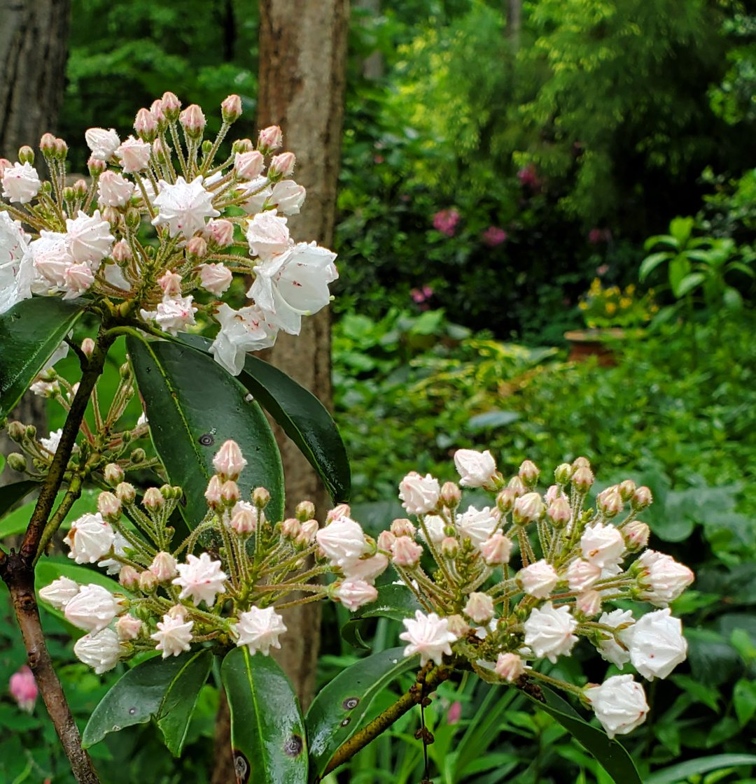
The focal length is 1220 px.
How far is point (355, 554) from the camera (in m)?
0.350
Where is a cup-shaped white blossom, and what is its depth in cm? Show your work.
Location: (657, 645)
Edges: (651, 680), (663, 610)
Size in the image = sqrt((663 - 651)^2 + (680 - 610)^2) = 71 px
Physical size ≈ 2.1 cm
Depth = focal length * physical size / size in the image = 1220 * 2.1 / 71 = 36.1 cm
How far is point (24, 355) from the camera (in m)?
0.365
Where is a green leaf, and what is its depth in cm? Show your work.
Location: (204, 423)
Edges: (129, 336), (272, 519)
Size in the image = sqrt((272 - 129)^2 + (519 - 336)^2) = 232 px
Physical size ≈ 7.6 cm
Depth = focal length * physical size / size in the image = 1220 * 7.6 / 232 = 40.0 cm
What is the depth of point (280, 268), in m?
0.377
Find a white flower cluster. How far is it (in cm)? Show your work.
Location: (201, 577)
Edges: (39, 591), (374, 546)
Size in the image = sqrt((374 - 39)^2 + (591 - 546)^2) = 338 px
Physical size ≈ 9.8 cm
Depth = focal length * physical size / size in the image = 1220 * 9.8 / 338 = 35.4 cm
